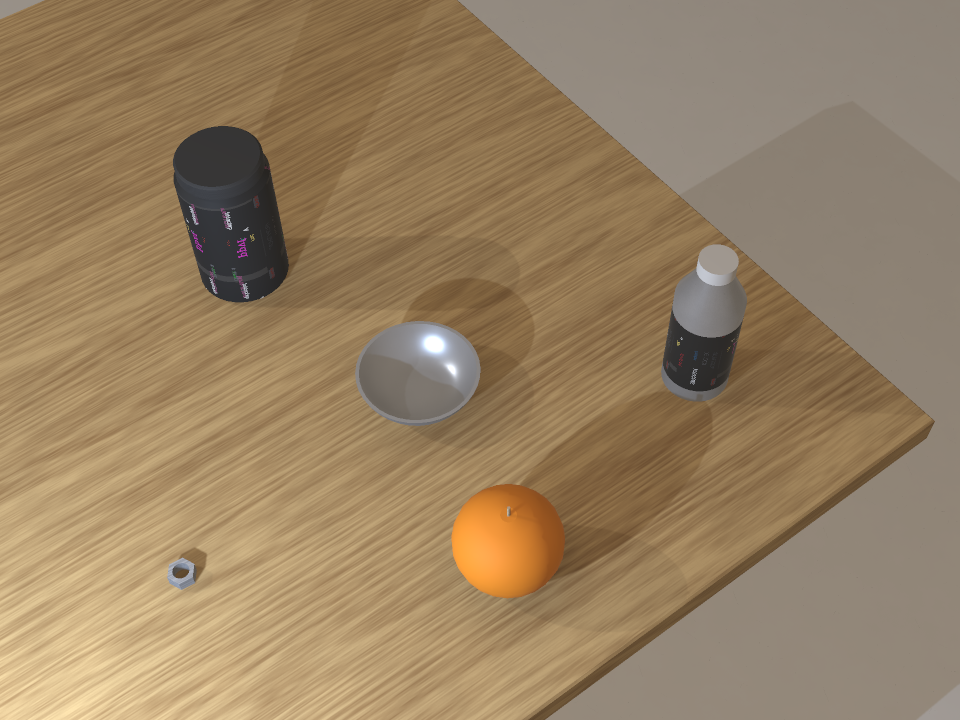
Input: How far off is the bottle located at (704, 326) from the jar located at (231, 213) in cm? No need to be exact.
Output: 39 centimeters
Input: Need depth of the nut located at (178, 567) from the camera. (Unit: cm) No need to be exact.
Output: 100 centimeters
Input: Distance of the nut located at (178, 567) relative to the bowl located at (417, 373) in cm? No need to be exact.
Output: 25 centimeters
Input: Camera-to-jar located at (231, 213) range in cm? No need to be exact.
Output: 106 centimeters
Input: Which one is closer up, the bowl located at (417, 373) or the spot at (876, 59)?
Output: the bowl located at (417, 373)
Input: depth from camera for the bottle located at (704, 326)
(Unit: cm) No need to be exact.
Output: 101 centimeters
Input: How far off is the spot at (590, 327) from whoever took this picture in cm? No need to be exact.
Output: 114 centimeters
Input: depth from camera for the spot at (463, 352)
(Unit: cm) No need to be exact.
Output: 110 centimeters
